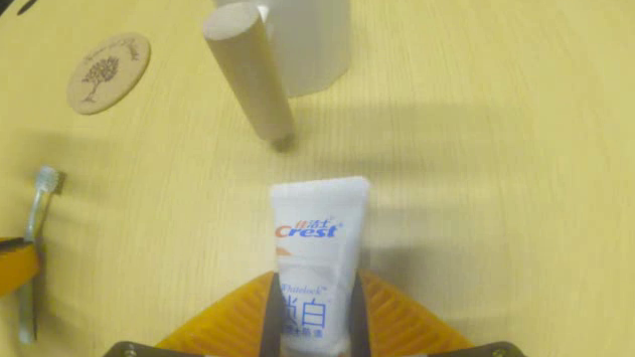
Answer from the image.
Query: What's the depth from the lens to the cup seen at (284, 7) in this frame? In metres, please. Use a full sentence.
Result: In camera coordinates, the cup seen at (284, 7) has a depth of 0.125 metres.
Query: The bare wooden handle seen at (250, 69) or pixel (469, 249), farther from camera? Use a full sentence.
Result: Of the bare wooden handle seen at (250, 69) and pixel (469, 249), the more remote from the camera is pixel (469, 249).
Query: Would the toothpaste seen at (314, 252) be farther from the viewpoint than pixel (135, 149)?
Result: No.
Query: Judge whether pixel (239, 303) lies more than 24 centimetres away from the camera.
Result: No.
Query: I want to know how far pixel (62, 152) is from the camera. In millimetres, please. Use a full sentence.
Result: The z-distance from the camera to pixel (62, 152) is 204 millimetres.
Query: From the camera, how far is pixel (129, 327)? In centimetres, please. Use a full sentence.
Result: In this image, the depth of pixel (129, 327) is roughly 15.9 centimetres.
